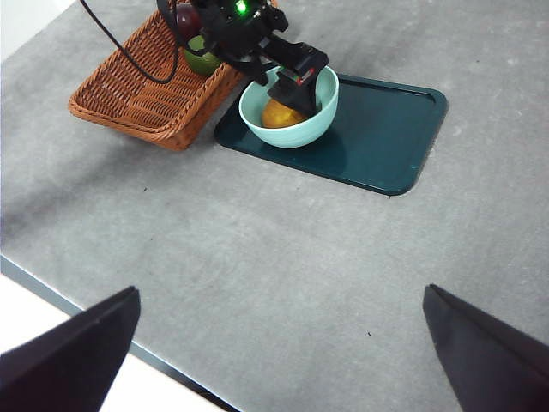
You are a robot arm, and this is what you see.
Query: What is the direct line distance between the spot at column 99, row 148 and the bench at column 257, row 257 (inches)? Round it.
Result: approx. 12 inches
Query: Quick check: how far is the spot at column 87, row 154 from the spot at column 50, row 199 (inches)? Round it.
Result: approx. 3 inches
Query: How much more depth does the bench at column 257, row 257 have than the spot at column 513, row 299 (inches)? Round it.
Result: approx. 3 inches
Query: Depth to the spot at column 122, row 152, please. Measure in inches. Round it.
Result: approx. 21 inches
Query: What depth would a depth sensor at the camera report for the spot at column 50, row 199 (inches)? Round it.
Result: approx. 20 inches
Query: Report the point-to-point distance between the spot at column 122, row 152 and the spot at column 312, row 43. Measure in inches. Round it.
Result: approx. 13 inches
